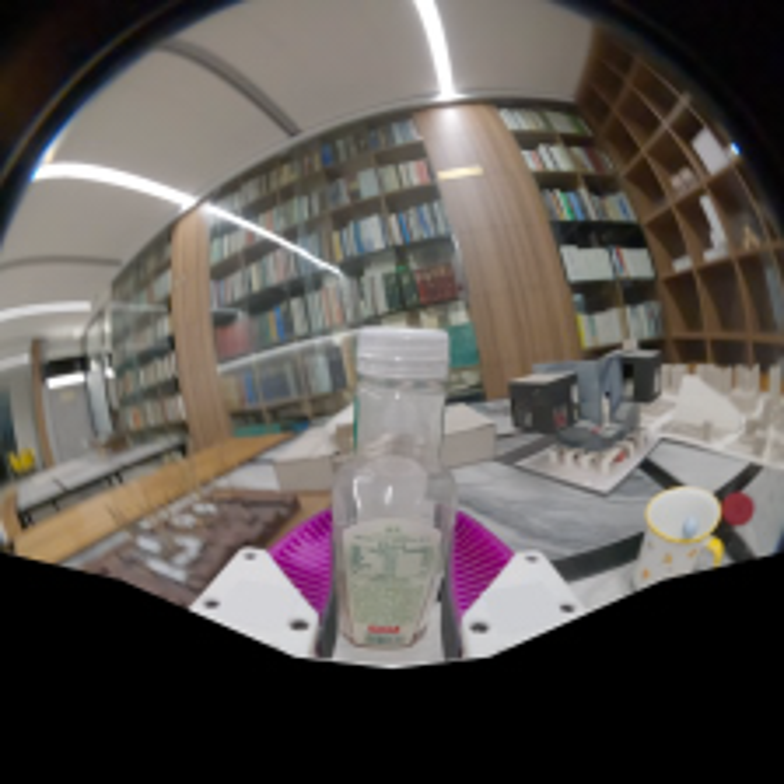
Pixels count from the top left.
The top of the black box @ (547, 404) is 7.2 inches above the tabletop.
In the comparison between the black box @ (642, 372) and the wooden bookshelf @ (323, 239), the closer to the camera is the black box.
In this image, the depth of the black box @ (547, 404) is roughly 19.5 inches.
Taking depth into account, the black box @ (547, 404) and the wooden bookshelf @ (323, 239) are 89.3 inches apart.
